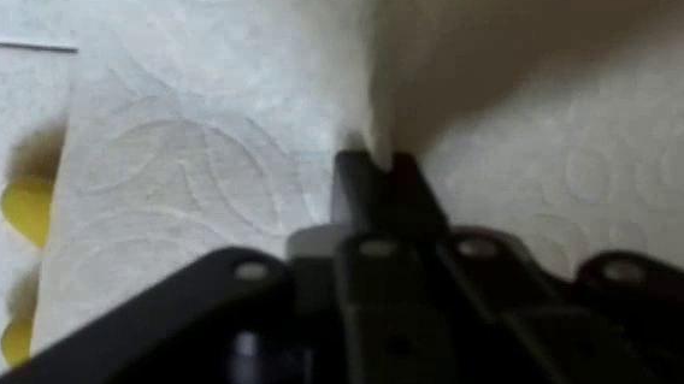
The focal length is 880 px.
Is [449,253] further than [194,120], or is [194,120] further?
[194,120]

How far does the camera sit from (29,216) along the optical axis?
0.647ft

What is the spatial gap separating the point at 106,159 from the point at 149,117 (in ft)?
0.047

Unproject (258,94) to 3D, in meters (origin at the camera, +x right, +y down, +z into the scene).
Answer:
(-0.018, -0.020, 0.183)

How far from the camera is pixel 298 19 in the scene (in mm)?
174

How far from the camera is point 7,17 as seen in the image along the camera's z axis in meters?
0.180

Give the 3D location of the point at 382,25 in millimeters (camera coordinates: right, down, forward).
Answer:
(8, -34, 179)

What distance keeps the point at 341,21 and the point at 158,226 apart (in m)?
0.064

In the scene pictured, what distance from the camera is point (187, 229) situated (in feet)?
0.655

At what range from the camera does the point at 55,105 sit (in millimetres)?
191

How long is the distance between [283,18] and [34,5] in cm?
5.4

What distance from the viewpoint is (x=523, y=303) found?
4.63 inches

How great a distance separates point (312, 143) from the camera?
18.9 centimetres

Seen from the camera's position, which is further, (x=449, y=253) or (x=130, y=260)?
(x=130, y=260)

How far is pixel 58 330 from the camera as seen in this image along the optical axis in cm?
20.9

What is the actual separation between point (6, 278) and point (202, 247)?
5.0 centimetres

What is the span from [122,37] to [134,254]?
0.171ft

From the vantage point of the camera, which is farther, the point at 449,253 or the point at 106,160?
the point at 106,160

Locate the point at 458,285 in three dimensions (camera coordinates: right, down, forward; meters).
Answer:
(0.015, 0.013, 0.126)

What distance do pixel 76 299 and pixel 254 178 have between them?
53 millimetres

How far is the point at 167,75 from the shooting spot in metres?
0.182
